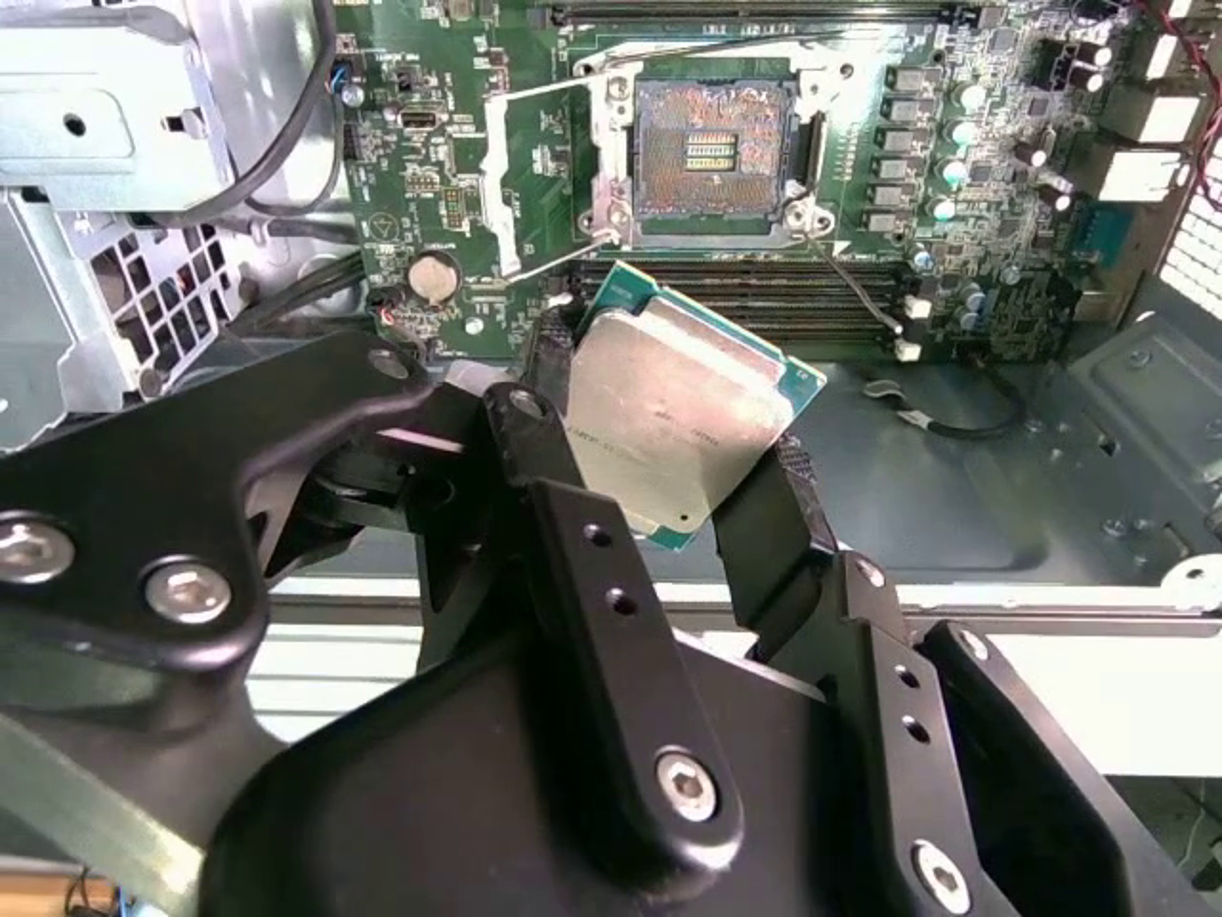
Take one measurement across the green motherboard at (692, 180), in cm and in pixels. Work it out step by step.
Real span ≈ 30.4 cm
Endpoints: (350, 180), (1177, 180)
Span in the image = 1177 - 350 = 827 px
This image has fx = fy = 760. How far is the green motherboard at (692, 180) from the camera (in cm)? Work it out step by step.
Depth = focal length · real span / span in the image = 760 · 30.4 / 827 = 27.9 cm
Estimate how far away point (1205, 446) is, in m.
0.227
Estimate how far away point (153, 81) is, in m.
0.204
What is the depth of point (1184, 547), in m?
0.219
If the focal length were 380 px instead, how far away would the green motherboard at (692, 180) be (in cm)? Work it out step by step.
Depth = focal length · real span / span in the image = 380 · 30.4 / 827 = 14.0 cm
